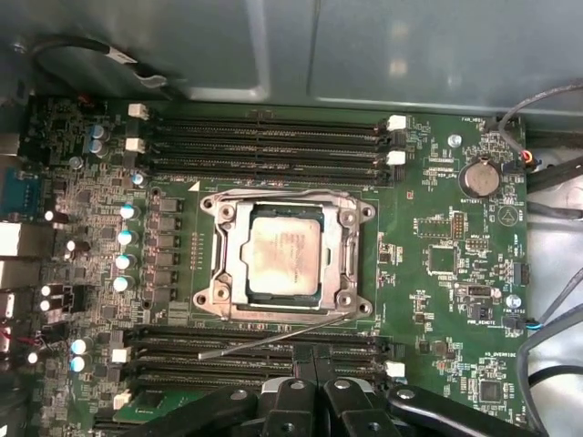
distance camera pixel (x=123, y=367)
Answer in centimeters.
19.0

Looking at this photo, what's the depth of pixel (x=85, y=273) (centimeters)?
21.0

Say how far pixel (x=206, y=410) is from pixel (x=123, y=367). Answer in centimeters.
11.8

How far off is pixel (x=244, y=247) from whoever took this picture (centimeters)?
20.5

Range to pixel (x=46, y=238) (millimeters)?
205

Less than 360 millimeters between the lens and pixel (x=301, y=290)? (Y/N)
Y

